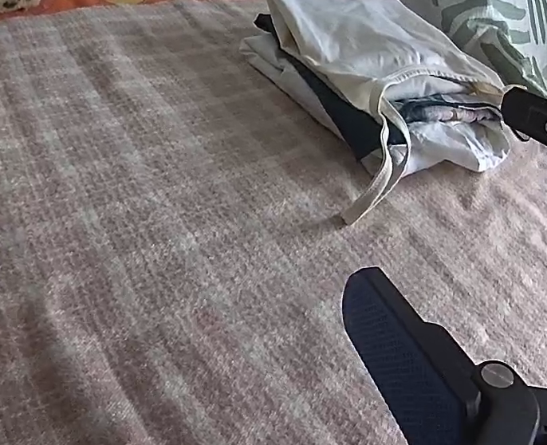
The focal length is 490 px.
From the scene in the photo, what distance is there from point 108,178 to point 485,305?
0.278 m

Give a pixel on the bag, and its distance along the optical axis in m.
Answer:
(371, 71), 0.400 m

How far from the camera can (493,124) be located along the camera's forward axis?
469mm

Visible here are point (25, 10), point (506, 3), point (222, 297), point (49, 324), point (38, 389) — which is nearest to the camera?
point (38, 389)

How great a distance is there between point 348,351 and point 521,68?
54.1 cm

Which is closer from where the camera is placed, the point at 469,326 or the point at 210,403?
the point at 210,403

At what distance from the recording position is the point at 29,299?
22.6 centimetres

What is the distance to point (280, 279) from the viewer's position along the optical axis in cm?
29.3

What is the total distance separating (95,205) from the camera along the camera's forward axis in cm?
28.5

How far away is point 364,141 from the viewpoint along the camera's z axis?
364 mm

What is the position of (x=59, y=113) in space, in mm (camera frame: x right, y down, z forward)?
(-157, -79, 331)

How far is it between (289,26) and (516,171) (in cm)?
28.0

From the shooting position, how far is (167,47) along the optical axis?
43.8 cm

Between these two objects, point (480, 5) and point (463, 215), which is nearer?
point (463, 215)

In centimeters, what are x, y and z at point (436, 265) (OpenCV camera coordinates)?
(11.8, 3.4, 34.1)

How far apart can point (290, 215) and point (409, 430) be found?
247mm

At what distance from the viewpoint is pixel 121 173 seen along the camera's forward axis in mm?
310

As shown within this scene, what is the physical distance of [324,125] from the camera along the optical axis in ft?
1.361
